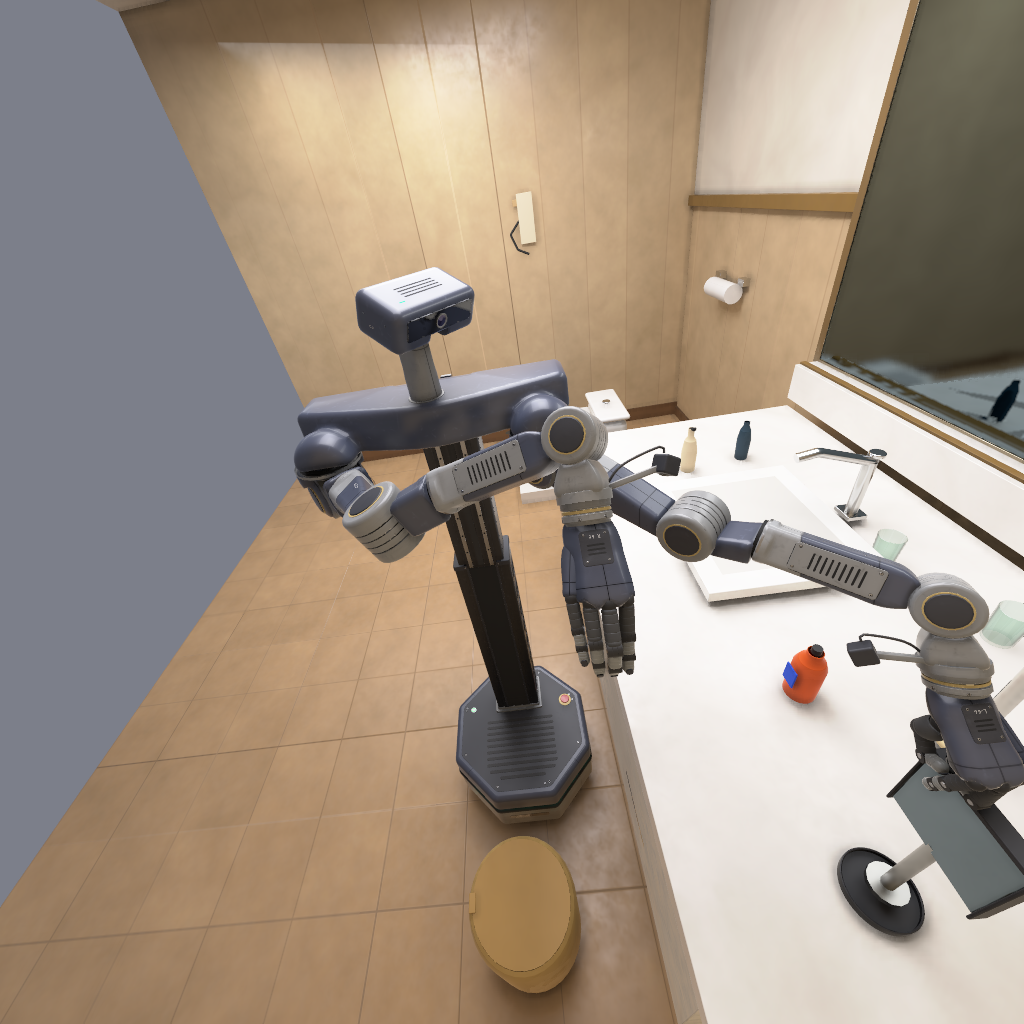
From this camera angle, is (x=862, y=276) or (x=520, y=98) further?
(x=520, y=98)

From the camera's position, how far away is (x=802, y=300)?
6.763 ft

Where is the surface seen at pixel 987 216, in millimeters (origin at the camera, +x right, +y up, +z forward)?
(1340, 833, 1197)

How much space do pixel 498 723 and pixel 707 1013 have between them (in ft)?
3.468

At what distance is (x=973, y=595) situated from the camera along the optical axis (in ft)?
1.542

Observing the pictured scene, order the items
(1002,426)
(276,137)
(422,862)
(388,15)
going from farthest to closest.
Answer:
(276,137) → (388,15) → (422,862) → (1002,426)

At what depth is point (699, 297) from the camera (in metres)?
3.152

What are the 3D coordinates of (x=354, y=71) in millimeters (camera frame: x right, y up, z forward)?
(-954, 2668, 2574)

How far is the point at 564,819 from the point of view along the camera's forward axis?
1.566 meters

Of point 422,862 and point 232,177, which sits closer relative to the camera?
point 422,862

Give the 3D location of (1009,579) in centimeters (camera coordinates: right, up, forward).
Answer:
(133.0, -18.0, 113.6)

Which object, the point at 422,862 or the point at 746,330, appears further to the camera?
the point at 746,330

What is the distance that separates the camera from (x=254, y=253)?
3104 mm

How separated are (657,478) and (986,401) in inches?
38.07

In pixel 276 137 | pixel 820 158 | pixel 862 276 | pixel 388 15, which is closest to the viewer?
pixel 862 276

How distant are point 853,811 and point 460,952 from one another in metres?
1.261

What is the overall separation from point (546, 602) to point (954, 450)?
1.741 meters

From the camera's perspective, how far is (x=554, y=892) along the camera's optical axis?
118.7 centimetres

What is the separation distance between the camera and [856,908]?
0.689 meters

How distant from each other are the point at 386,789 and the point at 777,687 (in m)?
1.539

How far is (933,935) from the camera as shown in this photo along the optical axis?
2.176 ft

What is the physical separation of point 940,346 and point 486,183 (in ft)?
9.143

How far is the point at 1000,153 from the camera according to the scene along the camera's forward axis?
45.11 inches
